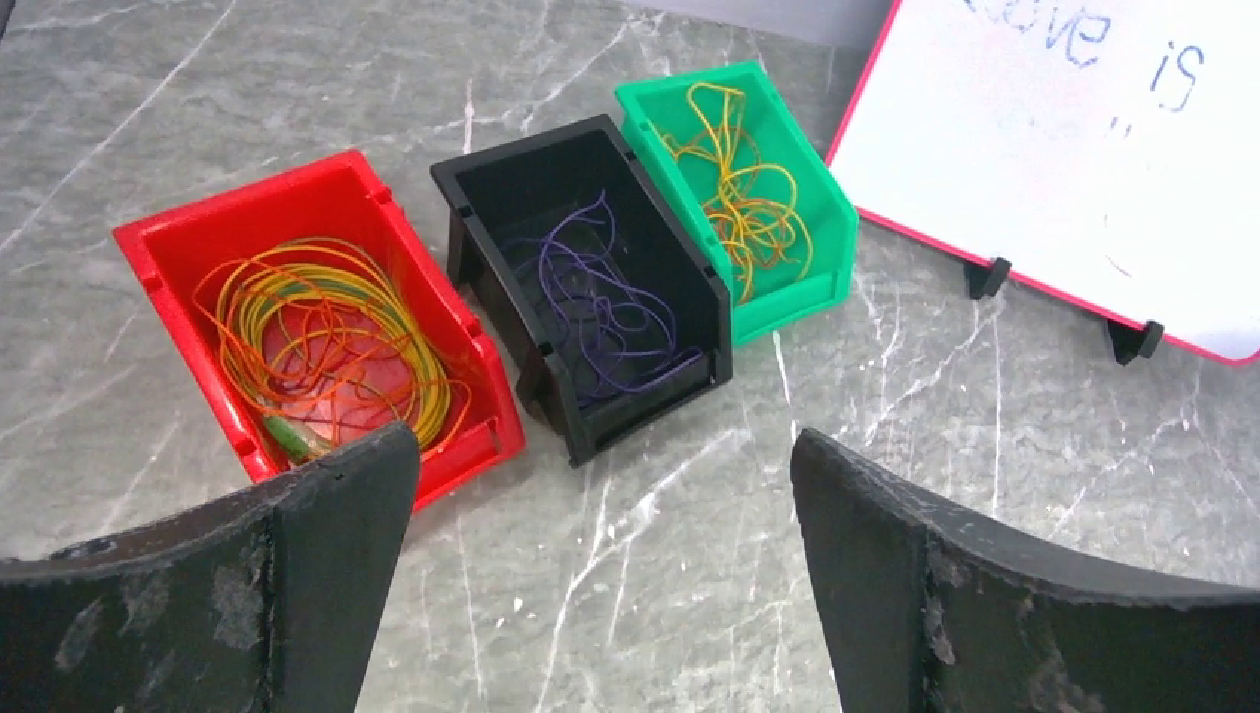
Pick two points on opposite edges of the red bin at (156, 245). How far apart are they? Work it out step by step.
Real size ≈ 11.9 cm
Opposite edges: (208, 402), (440, 271)
Size in the image = √((440 - 208)² + (402 - 271)²) = 266 px
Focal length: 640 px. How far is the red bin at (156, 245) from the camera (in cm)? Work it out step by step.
Depth = focal length × real size / size in the image = 640 × 11.9 / 266 = 28.6 cm
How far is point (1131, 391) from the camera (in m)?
0.56
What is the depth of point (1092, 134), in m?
0.51
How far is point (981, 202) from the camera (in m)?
0.52
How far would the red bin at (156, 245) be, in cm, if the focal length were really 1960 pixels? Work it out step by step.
Depth = focal length × real size / size in the image = 1960 × 11.9 / 266 = 87.7 cm
